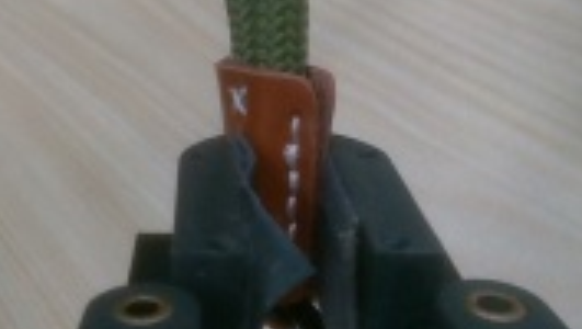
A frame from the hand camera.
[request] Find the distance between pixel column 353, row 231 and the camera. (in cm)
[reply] Its depth is about 8.4 cm.
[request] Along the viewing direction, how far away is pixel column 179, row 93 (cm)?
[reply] 26.1 cm from the camera.
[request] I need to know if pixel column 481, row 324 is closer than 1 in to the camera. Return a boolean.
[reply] False
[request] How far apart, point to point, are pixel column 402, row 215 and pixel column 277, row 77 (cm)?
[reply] Roughly 2.2 cm in a straight line.
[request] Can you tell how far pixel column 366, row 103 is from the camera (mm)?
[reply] I'd say 243 mm.
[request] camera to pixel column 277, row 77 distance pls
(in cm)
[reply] Roughly 8.8 cm from the viewpoint.
